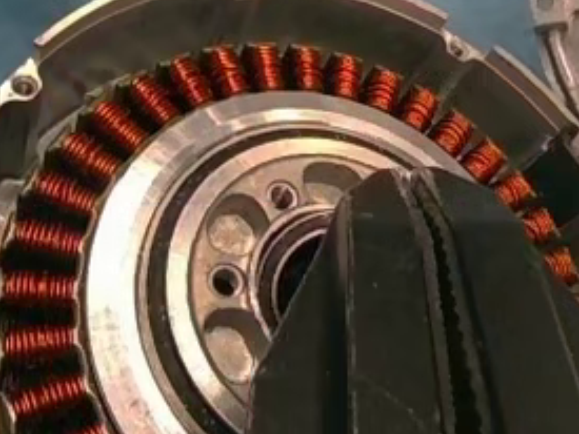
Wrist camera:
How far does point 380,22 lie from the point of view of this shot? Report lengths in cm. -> About 12.1 cm
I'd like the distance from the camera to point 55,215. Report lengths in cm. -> About 10.2 cm
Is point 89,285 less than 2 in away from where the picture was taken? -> No
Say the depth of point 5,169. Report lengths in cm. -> About 10.3 cm
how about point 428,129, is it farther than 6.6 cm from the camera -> Yes
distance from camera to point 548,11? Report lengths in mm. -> About 126 mm
